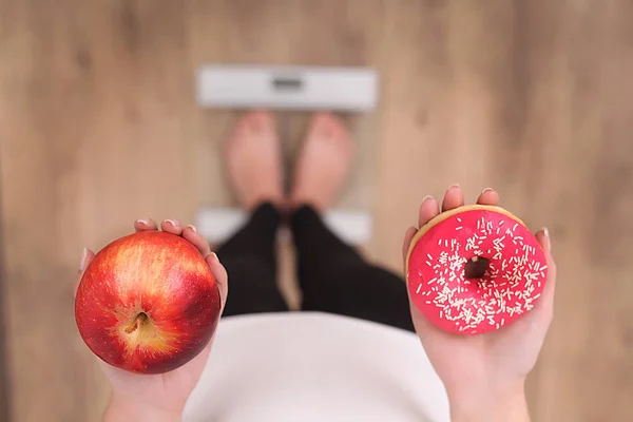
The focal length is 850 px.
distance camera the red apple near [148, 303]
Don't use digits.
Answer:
four hundred seventy-five millimetres
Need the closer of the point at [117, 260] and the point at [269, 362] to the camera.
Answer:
the point at [117, 260]
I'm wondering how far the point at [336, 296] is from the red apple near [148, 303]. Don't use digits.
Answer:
two hundred twenty-two millimetres
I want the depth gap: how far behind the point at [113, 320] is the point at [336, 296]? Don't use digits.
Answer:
one hundred ninety-one millimetres
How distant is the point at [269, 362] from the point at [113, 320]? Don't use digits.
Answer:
one hundred thirty-five millimetres
